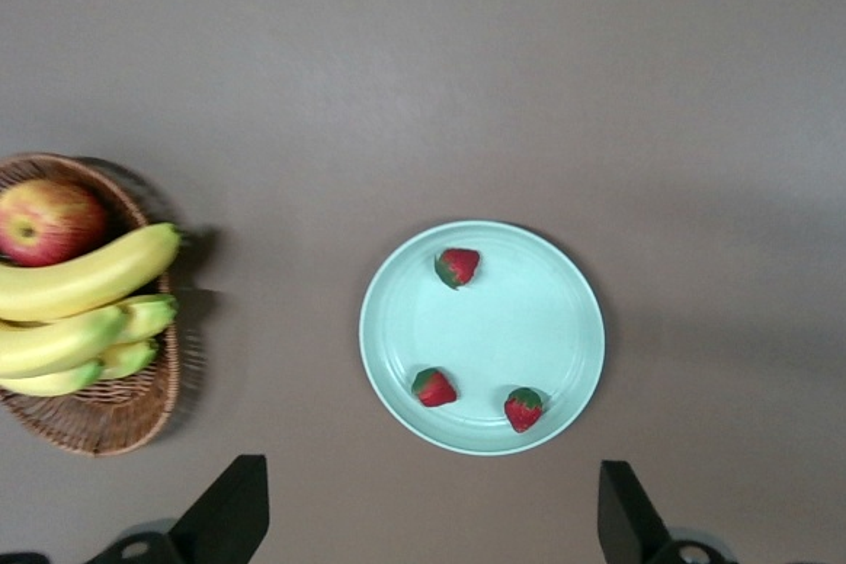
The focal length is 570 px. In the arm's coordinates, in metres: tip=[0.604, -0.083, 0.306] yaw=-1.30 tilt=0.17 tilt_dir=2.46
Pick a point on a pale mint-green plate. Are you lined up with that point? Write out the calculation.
Pale mint-green plate: pixel (496, 332)
Going straight down, the gripper lands at: (509, 286)
Error right in the picture ≈ -0.011 m
Error up in the picture ≈ -0.040 m
Picture right, in the arm's axes = (cos(yaw), sin(yaw)) = (cos(-1.30), sin(-1.30)) = (0.267, -0.964)
Picture up, in the arm's axes = (-sin(yaw), cos(yaw)) = (0.964, 0.267)
Move = error right × picture right + error up × picture up = -0.011 × (0.267, -0.964) + (-0.040) × (0.964, 0.267) = (-0.041, 0.000) m
Goal = tip + move = (0.604, -0.083) + (-0.041, 0.000) = (0.563, -0.083) m
Distance to move = √((-0.041)² + 0.000²) = 0.041 m
Lined up (within 0.02 m)? 0.041 ≥ 0.02, so no
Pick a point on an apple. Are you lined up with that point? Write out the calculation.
Apple: pixel (51, 214)
Going straight down, the gripper lands at: (509, 286)
Error right in the picture ≈ -0.352 m
Error up in the picture ≈ 0.066 m
Picture right, in the arm's axes = (cos(yaw), sin(yaw)) = (cos(-1.30), sin(-1.30)) = (0.267, -0.964)
Picture up, in the arm's axes = (-sin(yaw), cos(yaw)) = (0.964, 0.267)
Move = error right × picture right + error up × picture up = -0.352 × (0.267, -0.964) + 0.066 × (0.964, 0.267) = (-0.030, 0.357) m
Goal = tip + move = (0.604, -0.083) + (-0.030, 0.357) = (0.574, 0.274) m
Distance to move = √((-0.030)² + 0.357²) = 0.358 m
Lined up (within 0.02 m)? 0.358 ≥ 0.02, so no
